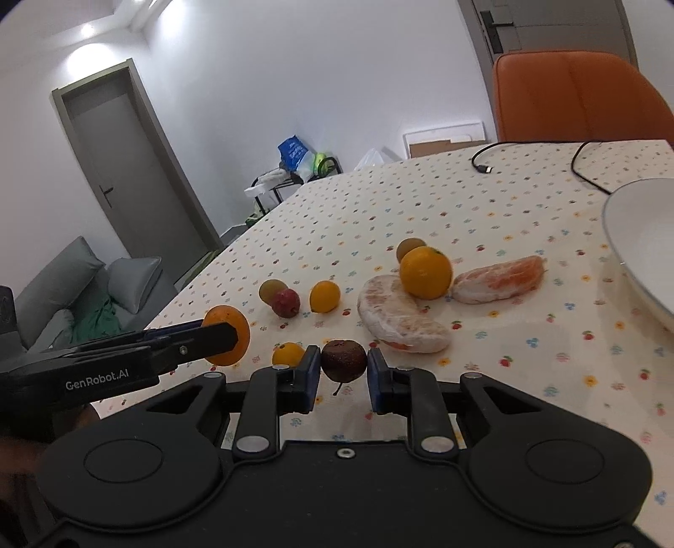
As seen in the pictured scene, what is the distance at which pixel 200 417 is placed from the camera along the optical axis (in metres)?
0.064

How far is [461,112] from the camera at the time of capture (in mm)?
1412

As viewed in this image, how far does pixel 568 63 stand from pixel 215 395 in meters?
0.773

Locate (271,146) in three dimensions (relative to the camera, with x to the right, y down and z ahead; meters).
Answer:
(-0.532, -0.943, 2.065)

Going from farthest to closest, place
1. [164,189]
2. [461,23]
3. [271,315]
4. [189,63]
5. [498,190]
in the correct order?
[164,189], [189,63], [461,23], [498,190], [271,315]

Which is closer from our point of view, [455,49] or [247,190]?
[455,49]

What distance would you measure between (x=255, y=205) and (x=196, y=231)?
2.737 feet

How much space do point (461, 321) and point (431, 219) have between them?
152 millimetres

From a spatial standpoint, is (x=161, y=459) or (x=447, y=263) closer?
(x=161, y=459)

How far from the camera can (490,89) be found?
124.5cm

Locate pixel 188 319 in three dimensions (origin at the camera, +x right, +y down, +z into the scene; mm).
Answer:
(-185, 49, 336)

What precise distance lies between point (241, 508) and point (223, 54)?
8.046 feet

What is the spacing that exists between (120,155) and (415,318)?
109.35 inches

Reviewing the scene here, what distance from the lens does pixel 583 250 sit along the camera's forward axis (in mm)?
200

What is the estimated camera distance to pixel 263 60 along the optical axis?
1.634 meters

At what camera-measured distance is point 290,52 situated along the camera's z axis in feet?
5.051

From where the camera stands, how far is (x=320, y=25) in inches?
53.63

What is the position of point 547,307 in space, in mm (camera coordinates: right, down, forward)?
(132, 19, 175)

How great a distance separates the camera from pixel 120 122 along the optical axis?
189.4cm

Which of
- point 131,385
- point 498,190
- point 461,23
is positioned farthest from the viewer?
point 461,23

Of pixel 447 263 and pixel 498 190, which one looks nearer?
pixel 447 263

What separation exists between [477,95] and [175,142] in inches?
93.45

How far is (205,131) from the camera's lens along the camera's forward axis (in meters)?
2.204
